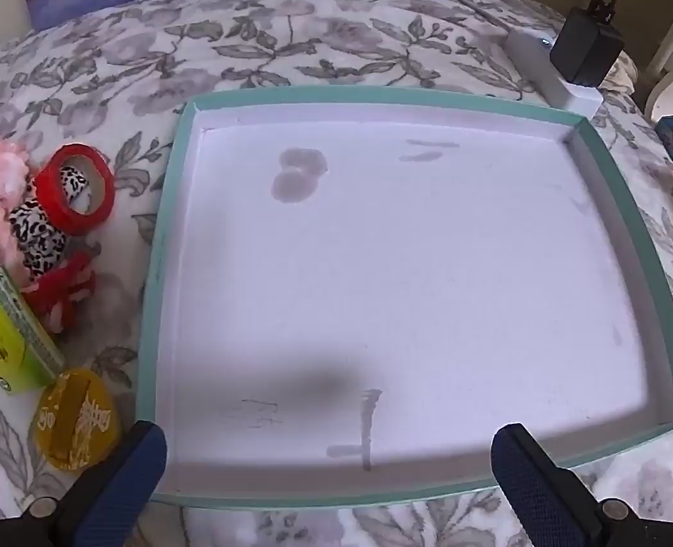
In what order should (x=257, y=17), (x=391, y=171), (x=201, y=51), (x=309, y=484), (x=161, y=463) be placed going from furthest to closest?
(x=257, y=17)
(x=201, y=51)
(x=391, y=171)
(x=309, y=484)
(x=161, y=463)

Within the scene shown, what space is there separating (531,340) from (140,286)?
212 mm

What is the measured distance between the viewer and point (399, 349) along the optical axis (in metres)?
0.18

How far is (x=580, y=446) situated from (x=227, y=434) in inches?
7.10

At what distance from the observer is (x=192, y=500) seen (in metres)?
0.13

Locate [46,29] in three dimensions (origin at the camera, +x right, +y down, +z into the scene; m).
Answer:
(-0.406, -0.367, 0.366)

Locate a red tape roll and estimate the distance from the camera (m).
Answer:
(83, 189), 0.220 m

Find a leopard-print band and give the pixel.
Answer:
(38,237)

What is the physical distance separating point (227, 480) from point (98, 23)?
52.1cm

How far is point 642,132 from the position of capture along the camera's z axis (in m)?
0.30

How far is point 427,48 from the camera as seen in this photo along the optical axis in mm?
313

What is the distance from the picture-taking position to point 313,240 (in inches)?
8.19

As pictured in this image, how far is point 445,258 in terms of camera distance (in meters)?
0.21

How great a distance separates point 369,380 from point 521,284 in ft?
0.34

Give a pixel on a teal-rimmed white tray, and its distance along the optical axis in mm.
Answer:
[178, 217], 206 mm

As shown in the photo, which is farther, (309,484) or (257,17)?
(257,17)

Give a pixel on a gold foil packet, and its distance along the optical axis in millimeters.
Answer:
(80,425), 143 millimeters

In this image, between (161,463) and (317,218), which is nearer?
(161,463)

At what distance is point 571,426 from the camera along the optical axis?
16.8cm

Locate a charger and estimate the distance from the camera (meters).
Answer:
(587, 45), 0.231 meters

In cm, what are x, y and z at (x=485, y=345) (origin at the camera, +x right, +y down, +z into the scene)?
(7.5, 3.5, 18.7)

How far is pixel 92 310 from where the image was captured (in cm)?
18.7
